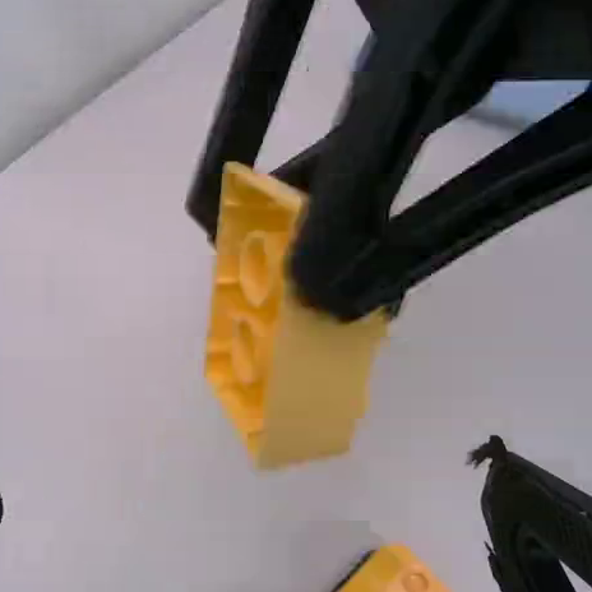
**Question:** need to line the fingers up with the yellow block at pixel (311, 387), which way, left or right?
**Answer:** right

